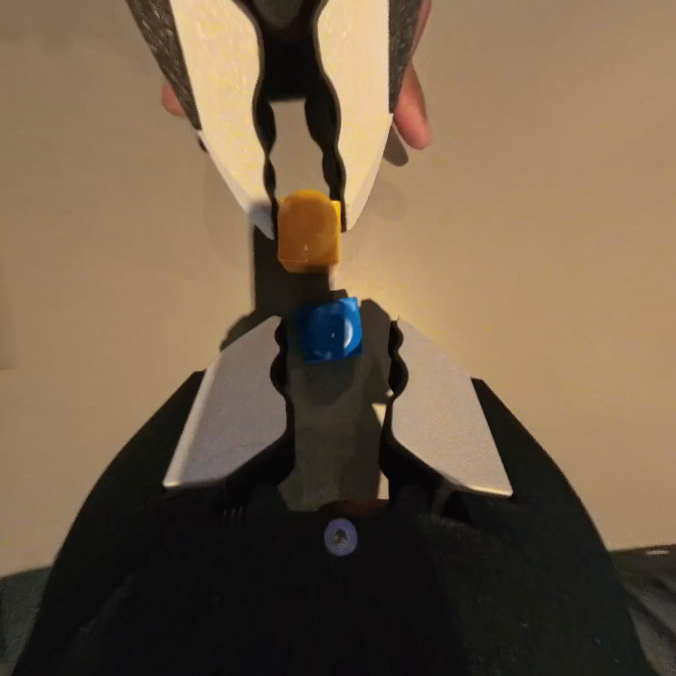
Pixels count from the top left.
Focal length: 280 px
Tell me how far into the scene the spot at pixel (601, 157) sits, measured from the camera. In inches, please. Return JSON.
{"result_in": 7.3}

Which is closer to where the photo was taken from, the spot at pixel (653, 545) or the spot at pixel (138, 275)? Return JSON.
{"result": "spot at pixel (138, 275)"}

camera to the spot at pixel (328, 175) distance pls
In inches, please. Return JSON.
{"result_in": 7.0}

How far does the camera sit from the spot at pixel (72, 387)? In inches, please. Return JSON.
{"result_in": 7.1}

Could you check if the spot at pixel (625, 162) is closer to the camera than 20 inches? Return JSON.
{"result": true}

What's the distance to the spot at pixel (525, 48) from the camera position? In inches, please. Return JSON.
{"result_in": 7.0}

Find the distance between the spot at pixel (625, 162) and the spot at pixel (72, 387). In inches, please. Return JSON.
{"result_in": 15.3}

